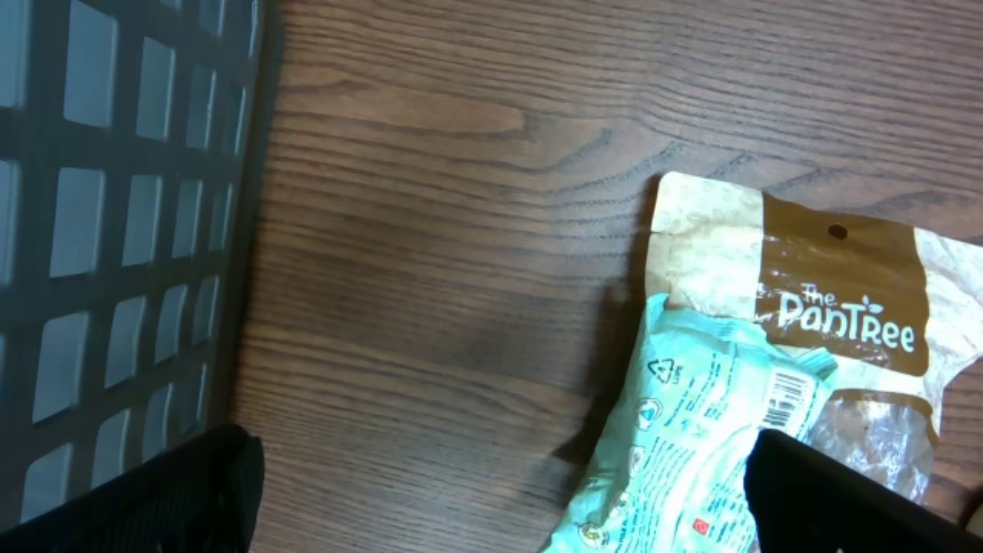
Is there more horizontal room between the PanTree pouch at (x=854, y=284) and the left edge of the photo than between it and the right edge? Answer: yes
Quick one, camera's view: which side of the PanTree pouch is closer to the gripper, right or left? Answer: left
